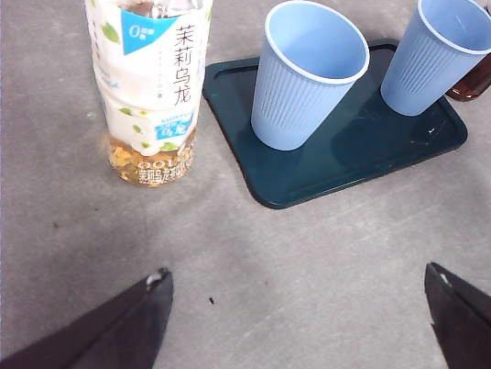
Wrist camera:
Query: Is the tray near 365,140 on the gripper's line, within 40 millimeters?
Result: nope
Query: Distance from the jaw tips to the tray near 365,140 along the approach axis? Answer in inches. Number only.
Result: 12
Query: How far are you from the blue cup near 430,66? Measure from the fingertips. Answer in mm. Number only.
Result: 322
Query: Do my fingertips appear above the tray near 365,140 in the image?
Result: nope
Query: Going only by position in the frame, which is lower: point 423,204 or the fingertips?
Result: the fingertips
